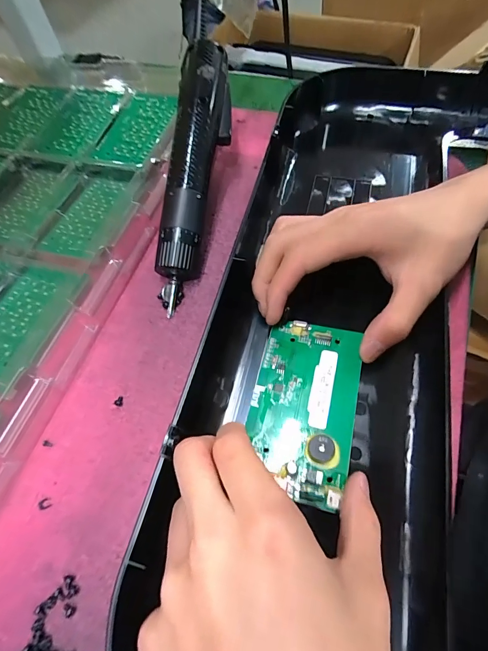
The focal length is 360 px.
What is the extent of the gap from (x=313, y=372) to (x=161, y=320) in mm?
119

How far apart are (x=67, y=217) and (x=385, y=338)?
283 mm

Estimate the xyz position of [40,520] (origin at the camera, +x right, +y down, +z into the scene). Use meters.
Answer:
(-0.117, 0.112, 0.205)

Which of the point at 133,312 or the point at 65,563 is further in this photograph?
the point at 133,312

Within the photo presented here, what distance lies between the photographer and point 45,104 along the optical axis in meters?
0.388

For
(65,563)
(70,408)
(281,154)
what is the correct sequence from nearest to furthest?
(65,563) → (70,408) → (281,154)

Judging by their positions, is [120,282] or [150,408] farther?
[120,282]

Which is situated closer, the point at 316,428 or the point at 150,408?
the point at 316,428

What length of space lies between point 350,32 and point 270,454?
127.3 cm

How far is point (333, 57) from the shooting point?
1062 mm

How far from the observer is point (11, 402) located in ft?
0.775

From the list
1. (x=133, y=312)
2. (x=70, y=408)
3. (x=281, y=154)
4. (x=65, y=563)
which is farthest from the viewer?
(x=281, y=154)

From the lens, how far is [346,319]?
0.258 meters

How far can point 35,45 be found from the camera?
1.522ft

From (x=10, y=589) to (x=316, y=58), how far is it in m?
1.281

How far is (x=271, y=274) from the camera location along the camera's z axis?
235mm

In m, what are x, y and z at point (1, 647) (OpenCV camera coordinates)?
(-0.122, 0.162, 0.179)

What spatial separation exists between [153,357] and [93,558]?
12.0 cm

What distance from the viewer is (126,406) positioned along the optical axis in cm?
23.5

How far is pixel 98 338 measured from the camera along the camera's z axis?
264 mm

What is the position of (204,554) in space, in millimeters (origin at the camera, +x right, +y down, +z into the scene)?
(-14, 81, 125)

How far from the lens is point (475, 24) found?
1185mm

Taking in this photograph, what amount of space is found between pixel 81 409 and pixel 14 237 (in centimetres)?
17.5
